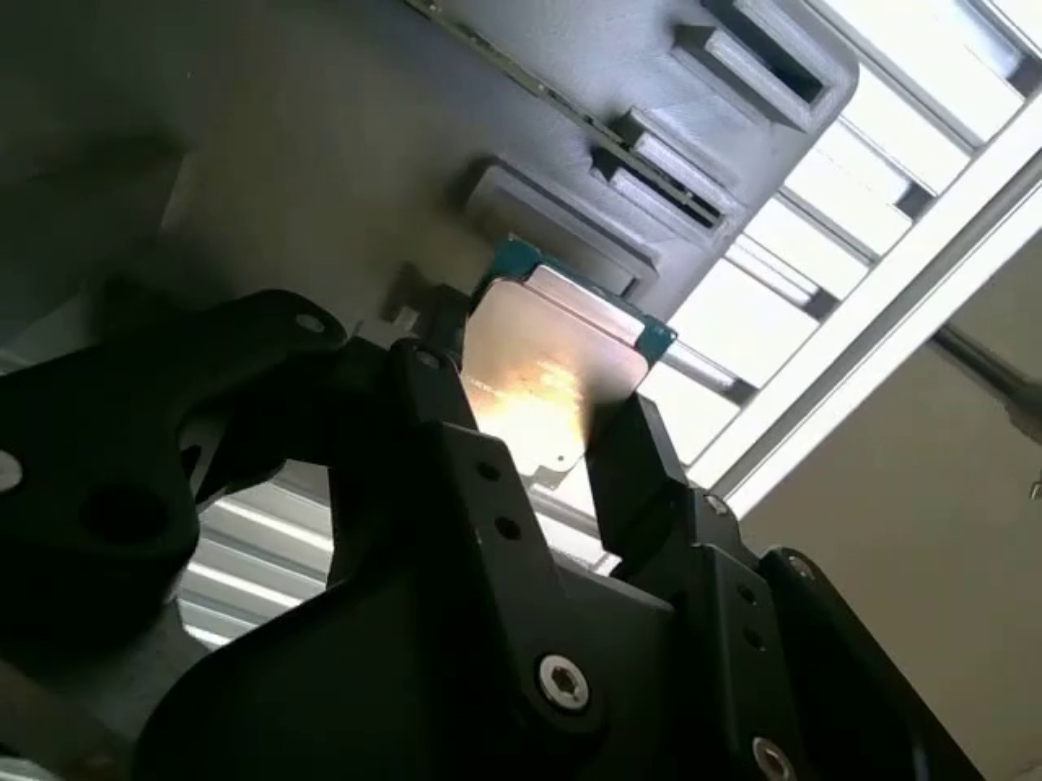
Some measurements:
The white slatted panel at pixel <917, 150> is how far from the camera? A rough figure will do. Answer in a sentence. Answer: The depth is 7 inches.
